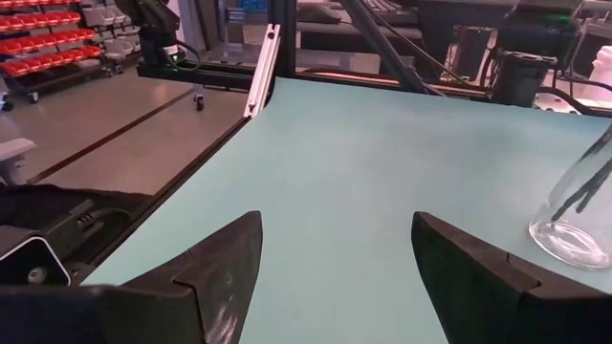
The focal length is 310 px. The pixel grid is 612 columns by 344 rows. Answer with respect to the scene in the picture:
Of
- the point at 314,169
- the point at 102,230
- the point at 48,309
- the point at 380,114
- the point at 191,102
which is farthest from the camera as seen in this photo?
the point at 191,102

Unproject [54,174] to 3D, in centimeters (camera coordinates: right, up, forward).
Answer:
(-154.8, -0.5, 183.9)

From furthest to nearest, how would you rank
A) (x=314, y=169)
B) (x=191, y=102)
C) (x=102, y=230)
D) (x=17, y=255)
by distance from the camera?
(x=191, y=102) > (x=314, y=169) > (x=102, y=230) > (x=17, y=255)

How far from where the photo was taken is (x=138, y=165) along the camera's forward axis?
1932 millimetres

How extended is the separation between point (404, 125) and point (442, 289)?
35.2 cm

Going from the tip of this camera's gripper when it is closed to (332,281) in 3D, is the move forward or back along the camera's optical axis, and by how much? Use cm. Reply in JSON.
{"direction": "forward", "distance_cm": 10.4}

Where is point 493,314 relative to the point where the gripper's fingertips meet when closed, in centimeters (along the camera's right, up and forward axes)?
(2.9, -1.2, -4.4)

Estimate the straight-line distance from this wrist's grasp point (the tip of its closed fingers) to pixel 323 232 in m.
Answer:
0.146

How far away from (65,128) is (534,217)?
2969mm

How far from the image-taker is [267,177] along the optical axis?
0.314 metres

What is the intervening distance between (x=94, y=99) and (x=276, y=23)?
309.7cm

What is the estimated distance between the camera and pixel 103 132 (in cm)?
229.9

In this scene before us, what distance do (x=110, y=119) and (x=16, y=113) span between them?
84.2 centimetres

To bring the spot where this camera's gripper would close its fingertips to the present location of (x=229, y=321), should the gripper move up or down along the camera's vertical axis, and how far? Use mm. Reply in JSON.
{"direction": "down", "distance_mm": 18}

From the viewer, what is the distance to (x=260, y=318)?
0.189 meters

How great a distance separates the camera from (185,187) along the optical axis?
29.4cm

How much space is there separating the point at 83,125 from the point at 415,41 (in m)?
2.626

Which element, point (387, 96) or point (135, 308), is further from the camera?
point (387, 96)

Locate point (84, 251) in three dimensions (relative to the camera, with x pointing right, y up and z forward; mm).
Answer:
(-158, -54, 213)

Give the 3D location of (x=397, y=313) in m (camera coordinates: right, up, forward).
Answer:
(0.054, -0.089, 0.194)

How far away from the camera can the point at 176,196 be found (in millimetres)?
283

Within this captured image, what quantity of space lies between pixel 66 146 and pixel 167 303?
267.1cm

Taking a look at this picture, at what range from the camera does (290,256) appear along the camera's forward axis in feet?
0.756

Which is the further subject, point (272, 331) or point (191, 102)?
point (191, 102)

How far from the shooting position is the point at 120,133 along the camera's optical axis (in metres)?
2.296

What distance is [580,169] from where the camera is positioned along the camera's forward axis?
22.7 cm

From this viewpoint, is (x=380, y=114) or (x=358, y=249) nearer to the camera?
(x=358, y=249)
